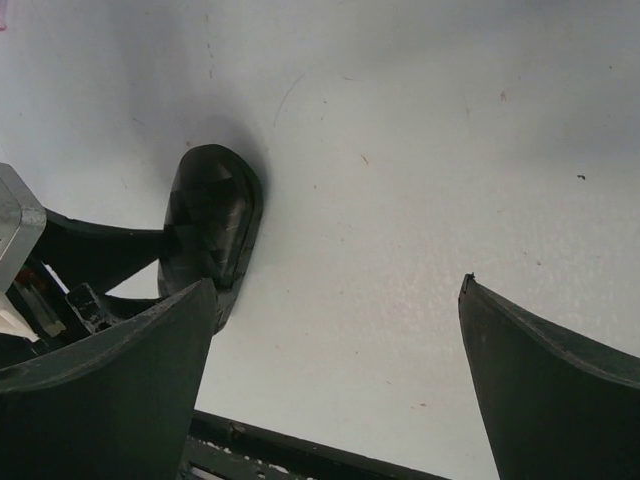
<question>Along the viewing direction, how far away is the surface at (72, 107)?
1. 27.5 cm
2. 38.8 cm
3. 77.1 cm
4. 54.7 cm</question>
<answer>2</answer>
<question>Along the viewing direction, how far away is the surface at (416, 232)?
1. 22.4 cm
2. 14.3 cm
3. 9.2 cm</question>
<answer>1</answer>
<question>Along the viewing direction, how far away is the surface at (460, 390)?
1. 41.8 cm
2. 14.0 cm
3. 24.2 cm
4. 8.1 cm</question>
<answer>3</answer>
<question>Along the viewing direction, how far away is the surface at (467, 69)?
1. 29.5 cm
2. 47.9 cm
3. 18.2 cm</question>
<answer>3</answer>
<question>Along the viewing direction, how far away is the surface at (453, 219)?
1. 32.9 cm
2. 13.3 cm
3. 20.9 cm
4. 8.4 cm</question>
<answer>3</answer>
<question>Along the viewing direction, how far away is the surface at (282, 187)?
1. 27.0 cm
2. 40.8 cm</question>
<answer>1</answer>
